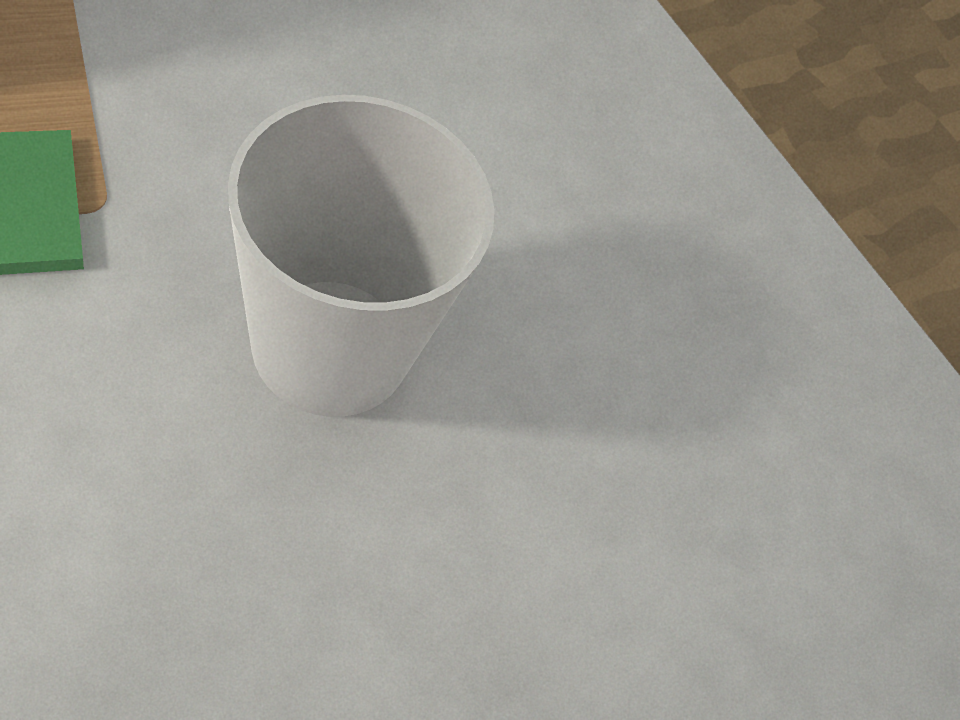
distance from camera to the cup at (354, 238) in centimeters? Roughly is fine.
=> I'd say 51 centimeters.
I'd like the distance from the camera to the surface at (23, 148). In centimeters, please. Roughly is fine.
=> Its depth is about 52 centimeters.
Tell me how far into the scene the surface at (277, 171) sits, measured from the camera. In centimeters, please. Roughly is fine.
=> It's roughly 46 centimeters from the lens.
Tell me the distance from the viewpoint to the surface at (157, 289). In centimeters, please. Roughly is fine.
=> Close to 51 centimeters.
